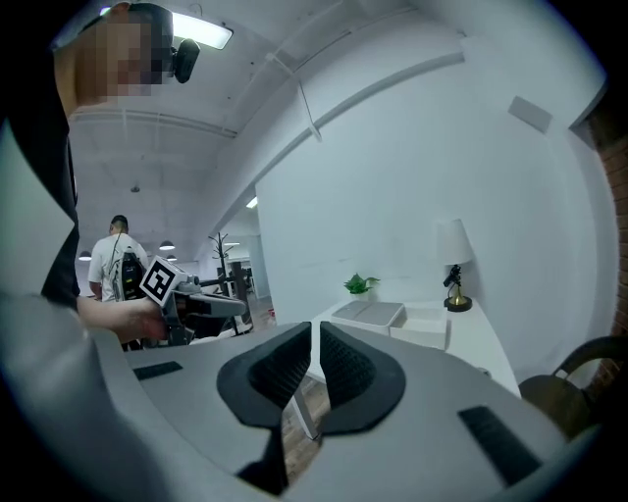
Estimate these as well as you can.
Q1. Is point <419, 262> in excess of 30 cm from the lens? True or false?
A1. true

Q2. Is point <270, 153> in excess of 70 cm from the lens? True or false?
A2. true

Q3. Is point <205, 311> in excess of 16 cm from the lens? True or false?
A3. true

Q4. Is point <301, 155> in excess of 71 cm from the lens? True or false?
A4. true

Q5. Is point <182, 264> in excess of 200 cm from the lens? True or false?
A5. true

